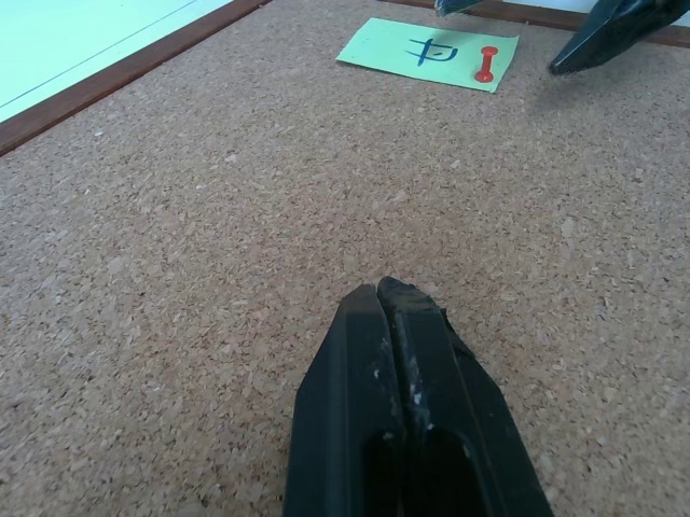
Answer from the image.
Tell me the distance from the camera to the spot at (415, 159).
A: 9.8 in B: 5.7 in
B
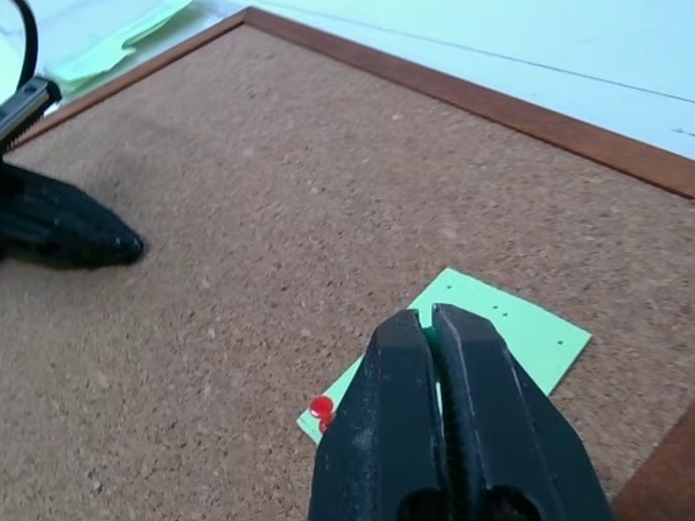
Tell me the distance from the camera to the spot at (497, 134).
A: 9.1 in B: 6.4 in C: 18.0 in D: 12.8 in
A
